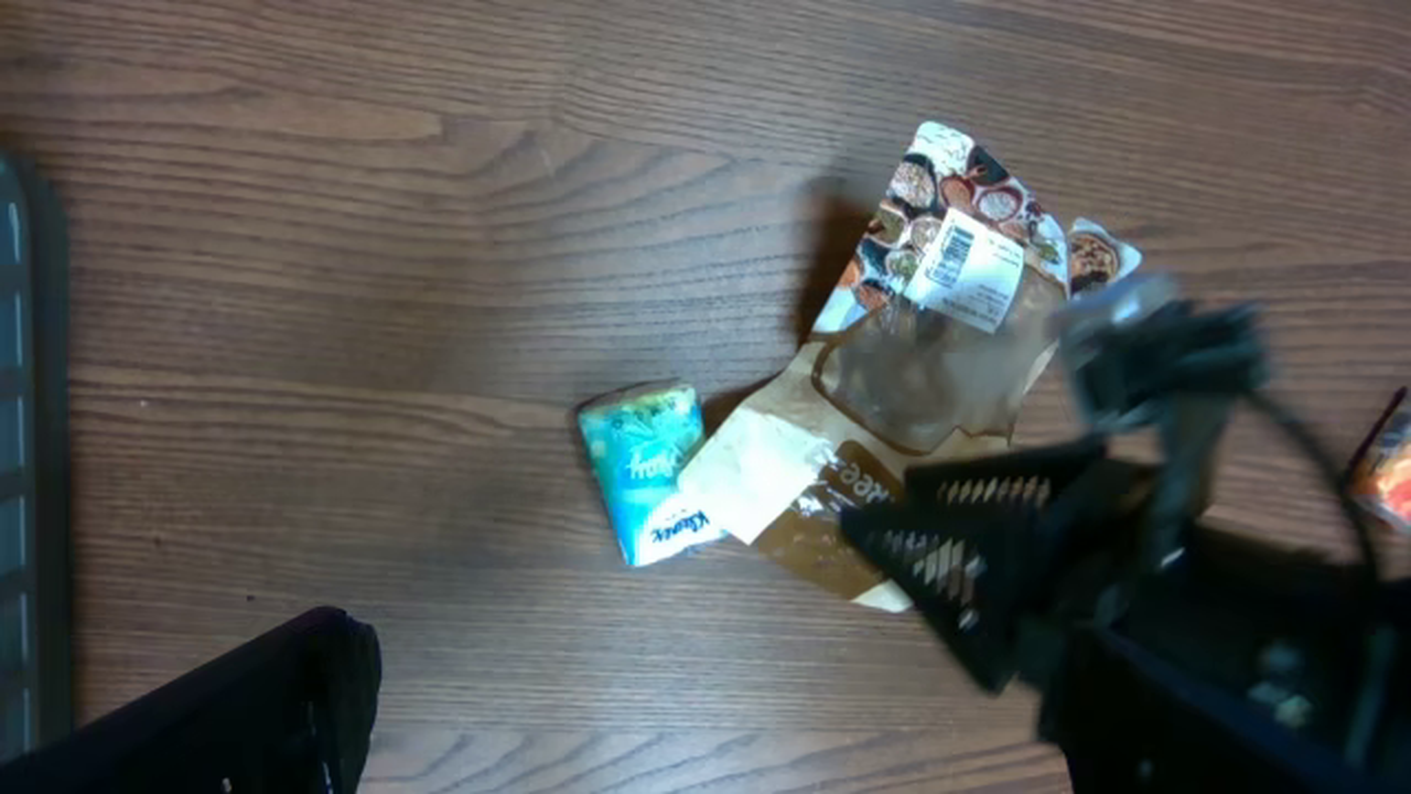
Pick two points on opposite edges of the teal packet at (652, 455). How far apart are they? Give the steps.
Real span ≈ 7.5 cm
Endpoints: (630, 389), (683, 548)
Span in pixels = √((683 - 630)² + (548 - 389)²) = 168 px
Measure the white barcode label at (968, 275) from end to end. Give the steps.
Real span ≈ 3.7 cm
Endpoints: (948, 314), (992, 232)
Span in pixels = √((992 - 948)² + (314 - 232)²) = 93 px
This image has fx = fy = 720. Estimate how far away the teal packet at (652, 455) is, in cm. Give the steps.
Distance from the camera = focal length × real span / span in pixels = 720 × 7.5 / 168 = 32.1 cm
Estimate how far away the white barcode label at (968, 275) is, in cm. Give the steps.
Distance from the camera = focal length × real span / span in pixels = 720 × 3.7 / 93 = 28.6 cm
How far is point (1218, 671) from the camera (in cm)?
19.0
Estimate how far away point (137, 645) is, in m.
0.310
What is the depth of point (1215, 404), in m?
0.187
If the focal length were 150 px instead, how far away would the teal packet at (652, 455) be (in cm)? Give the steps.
Distance from the camera = focal length × real span / span in pixels = 150 × 7.5 / 168 = 6.7 cm
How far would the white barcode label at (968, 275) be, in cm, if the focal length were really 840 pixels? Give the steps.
Distance from the camera = focal length × real span / span in pixels = 840 × 3.7 / 93 = 33.4 cm
